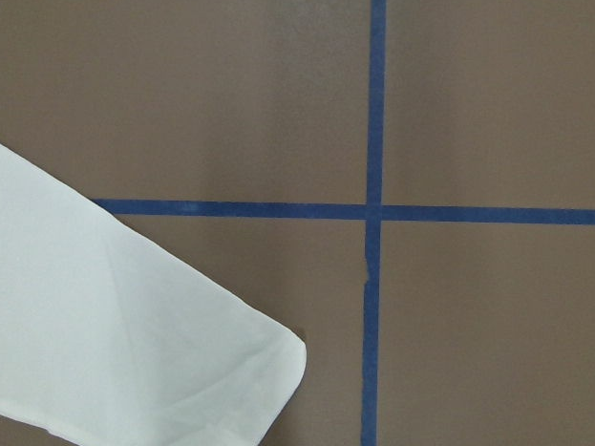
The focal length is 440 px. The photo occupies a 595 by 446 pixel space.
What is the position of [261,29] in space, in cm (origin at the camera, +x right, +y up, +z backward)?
(-2.4, 12.8, -29.1)

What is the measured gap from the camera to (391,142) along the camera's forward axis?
0.286m

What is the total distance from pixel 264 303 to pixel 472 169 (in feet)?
0.525

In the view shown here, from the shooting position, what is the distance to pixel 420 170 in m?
0.285

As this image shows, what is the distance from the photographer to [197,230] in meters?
0.291

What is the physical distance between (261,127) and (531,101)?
0.175 meters

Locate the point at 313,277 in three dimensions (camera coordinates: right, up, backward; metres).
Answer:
(0.011, -0.035, -0.287)

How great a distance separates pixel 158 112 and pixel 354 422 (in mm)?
241

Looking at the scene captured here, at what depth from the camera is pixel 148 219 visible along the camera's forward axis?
293mm

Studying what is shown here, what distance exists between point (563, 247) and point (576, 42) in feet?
0.435

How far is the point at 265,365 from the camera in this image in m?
0.287

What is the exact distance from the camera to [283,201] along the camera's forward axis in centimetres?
28.9

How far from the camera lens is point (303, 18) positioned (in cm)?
29.0

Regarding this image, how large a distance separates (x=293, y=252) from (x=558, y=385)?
0.619 feet

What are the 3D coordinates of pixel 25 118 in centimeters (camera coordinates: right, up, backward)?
(-18.3, 7.0, -29.8)

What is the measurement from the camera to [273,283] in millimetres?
289

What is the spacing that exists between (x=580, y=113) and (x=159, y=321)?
0.304 meters

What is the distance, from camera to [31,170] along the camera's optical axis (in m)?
0.295
